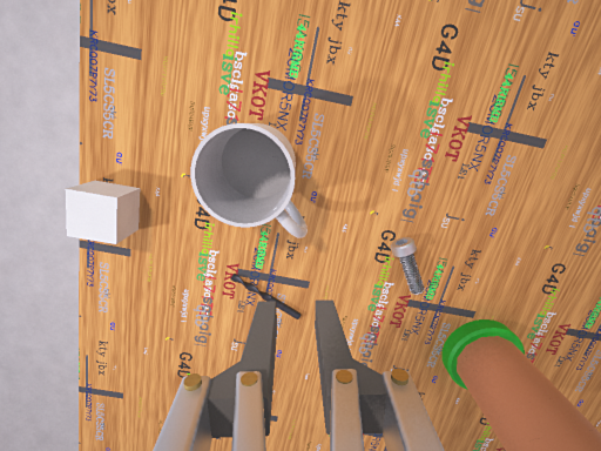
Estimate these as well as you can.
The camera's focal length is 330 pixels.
**Question:** Estimate the extra distance from the camera to the surface at (67, 433) compared with the bolt located at (409, 263).
(A) 0.440 meters (B) 1.908 meters (C) 3.975 meters (D) 0.916 meters
**Answer:** D

**Question:** Estimate the extra distance from the camera to the surface at (148, 344) compared with the block located at (102, 211).
(A) 0.212 meters (B) 0.096 meters (C) 0.044 meters
**Answer:** B

**Question:** Where along the depth axis is the mug located at (248, 176), counting from the camera?
(A) 0.179 meters (B) 0.612 meters (C) 0.330 meters (D) 0.096 meters
**Answer:** C

**Question:** Could you work out the distance between the mug located at (248, 176) and the block located at (102, 211)?
(A) 0.035 meters (B) 0.086 meters (C) 0.137 meters (D) 0.055 meters
**Answer:** C

**Question:** How far are the surface at (544, 123) and the bolt located at (409, 263) from each other?
(A) 0.126 meters (B) 0.190 meters
**Answer:** B

